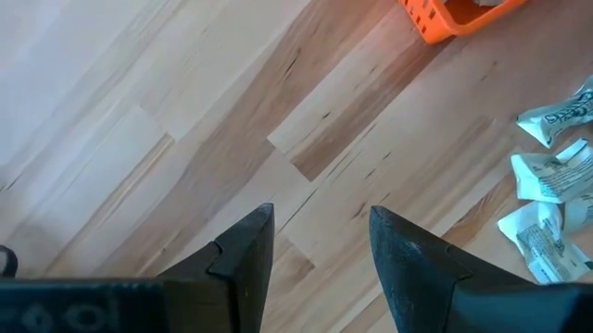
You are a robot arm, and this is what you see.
Forward distance along the gripper's axis, fingertips to the stray packet seen at (544, 121)?
(A) 15.0 cm (B) 9.2 cm (C) 5.6 cm (D) 3.5 cm
=> (B)
Is the orange tray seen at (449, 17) less than 7.2 cm from where the fingers end?
(A) Yes (B) No
=> (B)
L/R offset to the stray packet seen at (544, 121) from the tips?
(A) 14.6 cm to the left (B) 14.6 cm to the right
=> (B)
